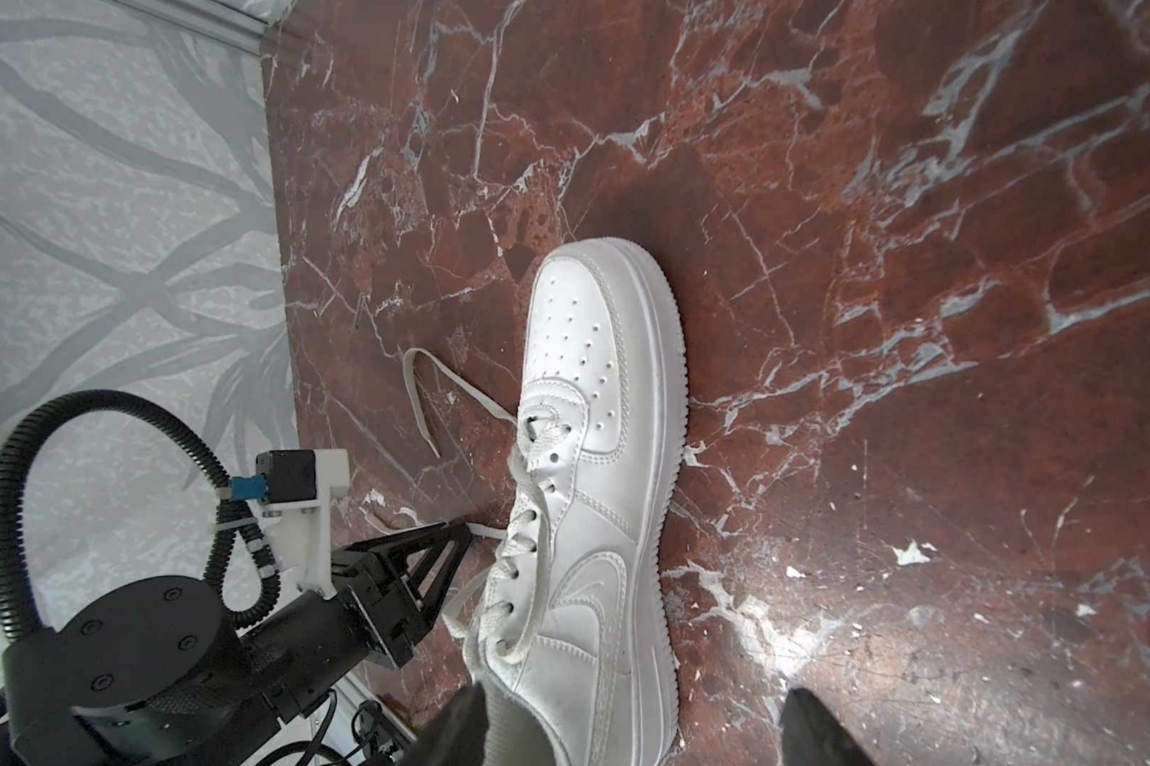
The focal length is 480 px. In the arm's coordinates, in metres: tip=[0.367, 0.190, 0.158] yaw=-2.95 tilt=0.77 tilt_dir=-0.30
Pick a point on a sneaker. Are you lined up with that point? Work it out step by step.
Sneaker: pixel (589, 477)
Spot straight below the gripper: (848, 520)
Error right in the picture: about -0.092 m
Error up in the picture: about 0.016 m
Picture right, in the arm's axes = (cos(yaw), sin(yaw)) = (cos(-2.95), sin(-2.95)) = (-0.982, -0.190)
Picture up, in the arm's axes = (-sin(yaw), cos(yaw)) = (0.190, -0.982)
Move = error right * picture right + error up * picture up = -0.092 * (-0.982, -0.190) + 0.016 * (0.190, -0.982) = (0.093, 0.002) m
Goal = tip + move = (0.367, 0.190) + (0.093, 0.002) = (0.460, 0.192) m
Distance to move = sqrt(0.093^2 + 0.002^2) = 0.093 m
Lined up (within 0.02 m)? 0.093 >= 0.02, so no
